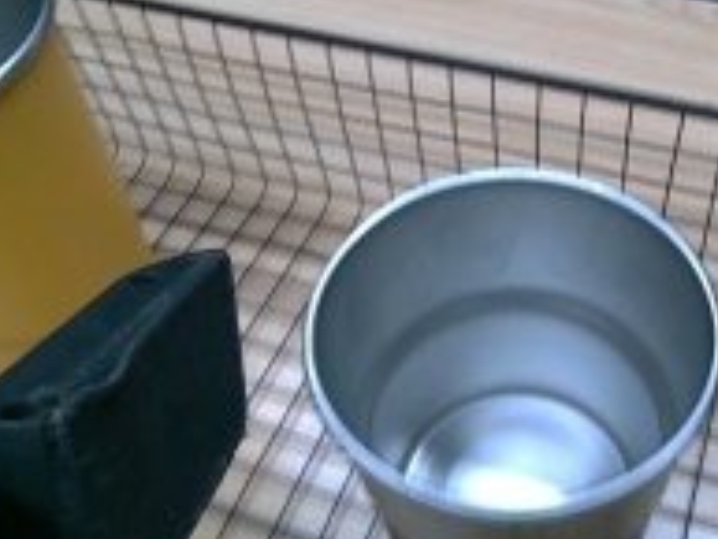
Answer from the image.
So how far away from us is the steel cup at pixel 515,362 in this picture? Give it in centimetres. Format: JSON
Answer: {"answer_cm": 20.9}
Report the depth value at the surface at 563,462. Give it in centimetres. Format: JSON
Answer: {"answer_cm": 21.3}
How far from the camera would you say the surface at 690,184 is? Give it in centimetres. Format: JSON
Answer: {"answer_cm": 27.5}
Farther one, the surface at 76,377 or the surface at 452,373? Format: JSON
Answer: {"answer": "surface at 452,373"}
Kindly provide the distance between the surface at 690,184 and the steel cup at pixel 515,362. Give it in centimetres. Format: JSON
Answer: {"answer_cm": 11.6}
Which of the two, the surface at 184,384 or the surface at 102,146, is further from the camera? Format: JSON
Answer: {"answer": "surface at 102,146"}
